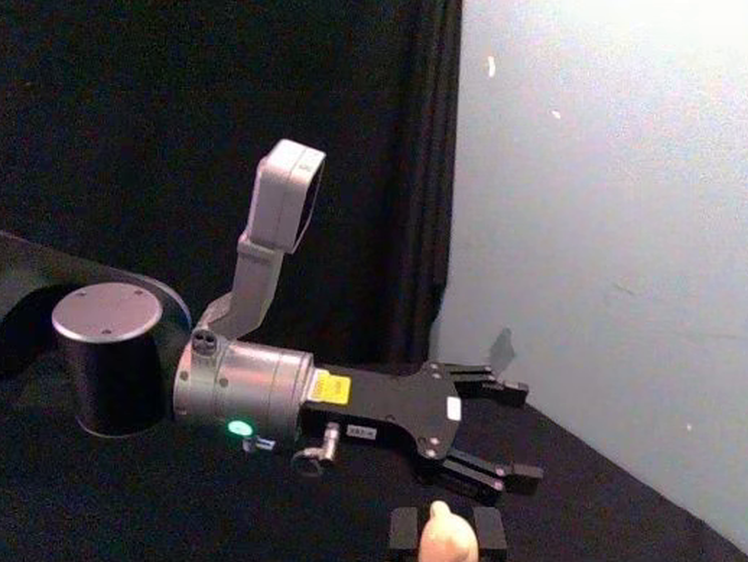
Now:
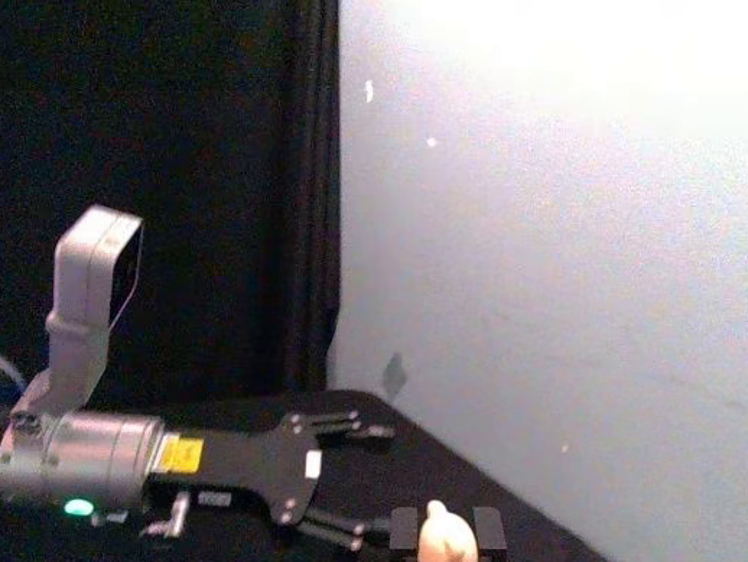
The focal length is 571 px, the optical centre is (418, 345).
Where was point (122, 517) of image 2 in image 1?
[270, 447]
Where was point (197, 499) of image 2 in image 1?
[345, 430]
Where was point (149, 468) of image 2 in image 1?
[304, 397]
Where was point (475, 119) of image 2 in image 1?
[608, 88]
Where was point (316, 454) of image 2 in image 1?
[456, 400]
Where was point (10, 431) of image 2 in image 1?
[189, 350]
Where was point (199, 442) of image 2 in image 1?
[347, 379]
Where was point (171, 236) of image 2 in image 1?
hidden
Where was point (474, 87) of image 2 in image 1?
[608, 55]
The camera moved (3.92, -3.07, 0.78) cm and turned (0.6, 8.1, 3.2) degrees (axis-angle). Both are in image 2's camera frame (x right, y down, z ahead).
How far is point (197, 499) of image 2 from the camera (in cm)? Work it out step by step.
Same point in image 1: (345, 430)
Lens distortion: small
With the camera's turn undone = (345, 430) rotated by (-0.6, -8.1, -3.2) degrees = (266, 445)
Disparity in x = 266 - 197 = 69 px
Pixels from centre = 266 - 418 = -152 px
Depth = (focal length * move right - pixels from centre * move ahead) / disparity = (571 * 3.92 - (-152) * 0.78) / 69 = (2238.32 - (-118.56)) / 69 = 2356.88 / 69 = 34.2 cm
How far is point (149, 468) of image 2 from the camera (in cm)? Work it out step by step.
Same point in image 1: (304, 397)
Lens distortion: small
With the camera's turn undone = (304, 397) rotated by (-0.6, -8.1, -3.2) degrees = (220, 414)
Disparity in x = 220 - 149 = 71 px
Pixels from centre = 220 - 418 = -198 px
Depth = (focal length * move right - pixels from centre * move ahead) / disparity = (571 * 3.92 - (-198) * 0.78) / 71 = (2238.32 - (-154.44)) / 71 = 2392.76 / 71 = 33.7 cm
